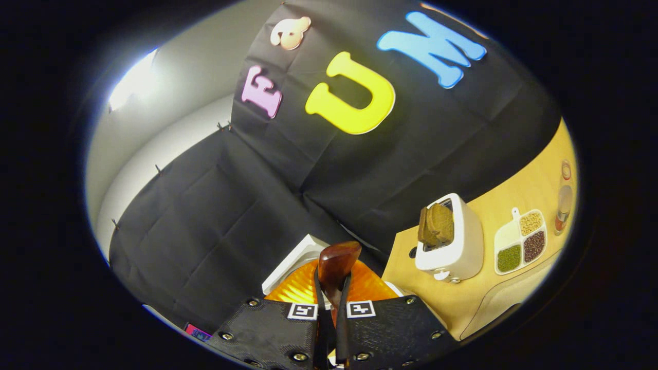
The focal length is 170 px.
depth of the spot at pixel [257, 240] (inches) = 41.7
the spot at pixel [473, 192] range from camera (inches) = 18.4
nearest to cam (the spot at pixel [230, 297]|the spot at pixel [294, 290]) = spot at pixel [294, 290]
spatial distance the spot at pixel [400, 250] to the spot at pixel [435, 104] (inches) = 25.9
